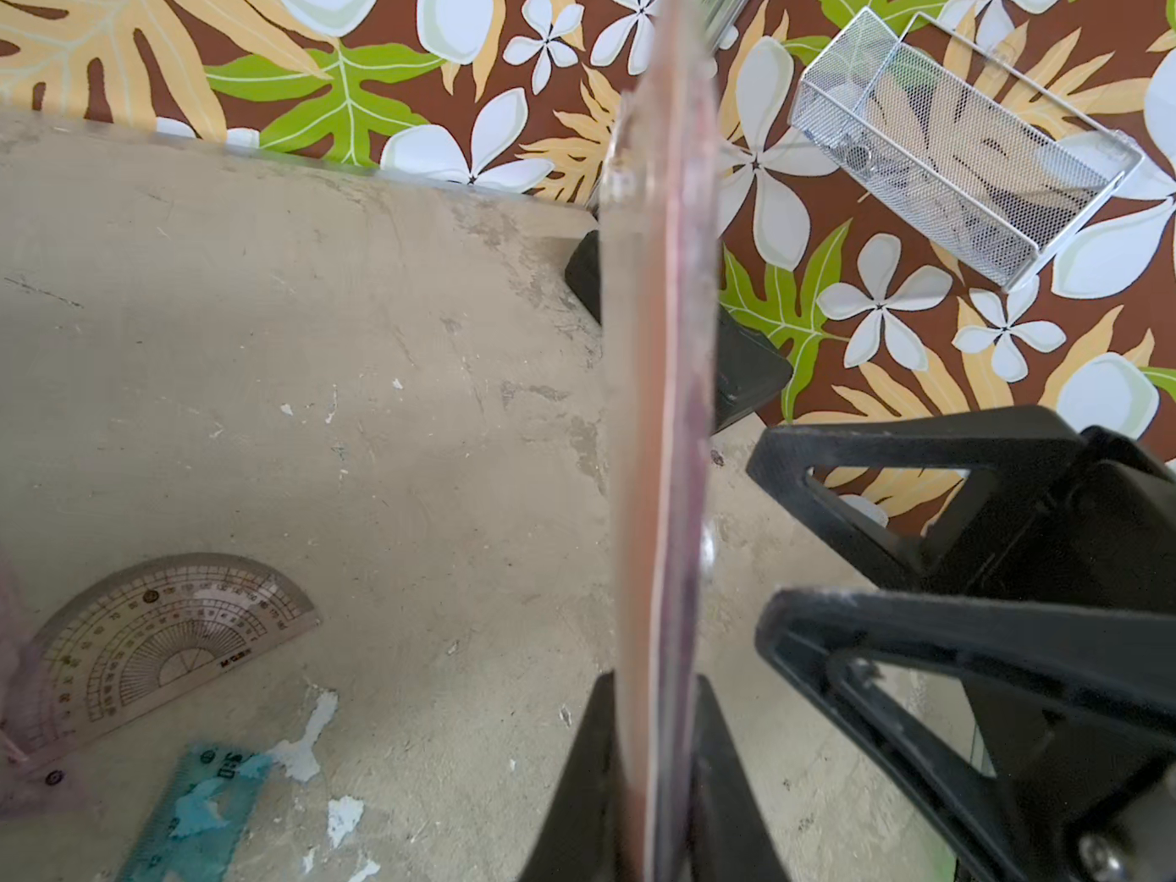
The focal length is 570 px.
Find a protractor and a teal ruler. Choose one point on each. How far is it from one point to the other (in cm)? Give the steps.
Protractor: pixel (165, 635), depth ≈ 23.0 cm
Teal ruler: pixel (195, 821), depth ≈ 20.3 cm
Difference in the image plane ≈ 6.2 cm
Depth difference = 23.0 - 20.3 = 2.7 cm
Distance = √(difference in the image plane² + depth difference²) = √(6.2² + 2.7²) = 6.8 cm
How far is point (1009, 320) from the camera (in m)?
0.59
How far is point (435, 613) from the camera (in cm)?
30.2
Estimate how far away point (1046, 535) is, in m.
0.15
